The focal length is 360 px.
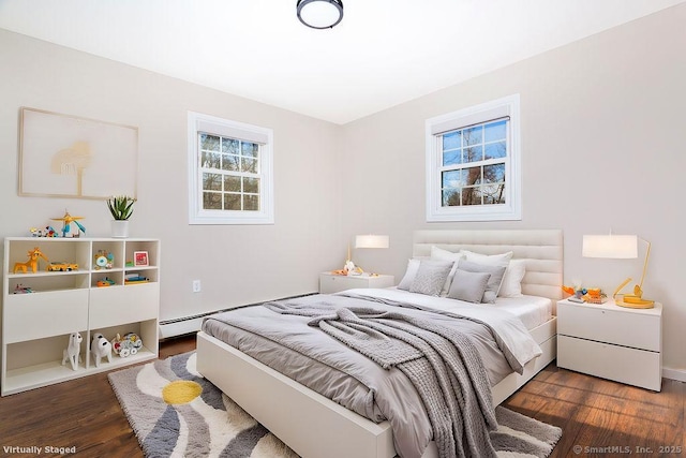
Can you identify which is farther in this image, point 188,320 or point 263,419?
point 188,320

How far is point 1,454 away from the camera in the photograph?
1.76m

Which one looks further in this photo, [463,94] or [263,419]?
[463,94]

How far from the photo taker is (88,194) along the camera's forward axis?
311 centimetres

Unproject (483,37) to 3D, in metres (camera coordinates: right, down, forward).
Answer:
(1.16, -1.57, 2.95)

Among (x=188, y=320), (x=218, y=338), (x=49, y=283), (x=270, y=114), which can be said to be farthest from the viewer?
(x=270, y=114)

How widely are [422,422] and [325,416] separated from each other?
41 centimetres

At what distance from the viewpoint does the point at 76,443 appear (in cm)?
185

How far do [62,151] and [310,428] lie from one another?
9.86 feet

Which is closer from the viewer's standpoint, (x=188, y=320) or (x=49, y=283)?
(x=49, y=283)

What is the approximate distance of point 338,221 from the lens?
202 inches

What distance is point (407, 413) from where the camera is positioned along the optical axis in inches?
55.4

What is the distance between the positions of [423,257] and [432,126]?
150cm

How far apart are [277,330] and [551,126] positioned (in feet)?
9.60

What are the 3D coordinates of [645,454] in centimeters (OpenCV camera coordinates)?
(146, 109, 174)

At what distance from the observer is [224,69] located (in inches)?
137

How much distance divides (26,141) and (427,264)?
3473mm

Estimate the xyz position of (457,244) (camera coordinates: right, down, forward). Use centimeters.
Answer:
(120, 16, 378)

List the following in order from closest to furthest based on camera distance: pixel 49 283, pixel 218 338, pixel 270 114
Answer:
1. pixel 218 338
2. pixel 49 283
3. pixel 270 114

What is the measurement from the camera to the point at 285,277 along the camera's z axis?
178 inches

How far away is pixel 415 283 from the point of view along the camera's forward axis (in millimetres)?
3285

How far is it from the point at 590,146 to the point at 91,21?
4.05 metres

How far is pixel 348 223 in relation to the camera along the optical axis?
507cm
